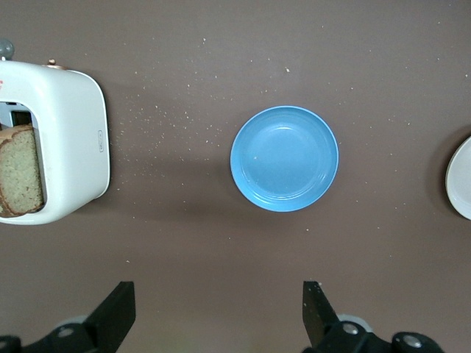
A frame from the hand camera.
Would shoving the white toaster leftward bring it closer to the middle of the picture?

no

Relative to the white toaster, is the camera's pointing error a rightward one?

yes

